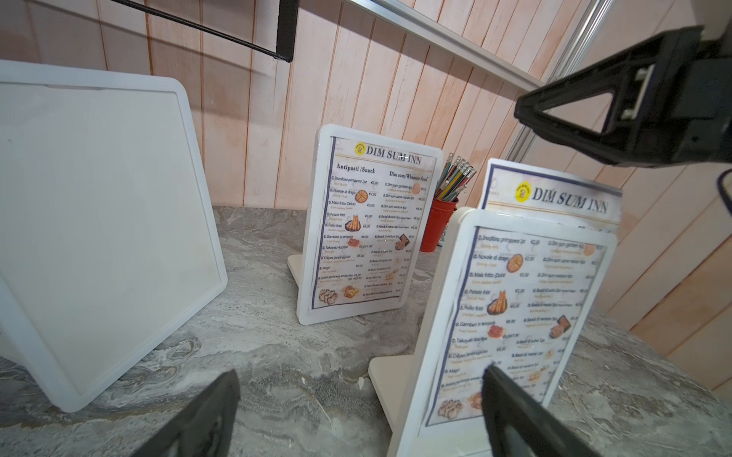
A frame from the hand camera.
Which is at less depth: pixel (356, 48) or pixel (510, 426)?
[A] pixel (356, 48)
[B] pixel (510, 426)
[B] pixel (510, 426)
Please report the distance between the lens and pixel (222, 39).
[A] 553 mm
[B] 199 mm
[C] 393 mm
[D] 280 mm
[C] 393 mm
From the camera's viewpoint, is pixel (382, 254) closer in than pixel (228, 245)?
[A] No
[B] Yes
[B] Yes
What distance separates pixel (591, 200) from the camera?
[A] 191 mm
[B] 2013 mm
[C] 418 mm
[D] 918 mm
[A] 191 mm
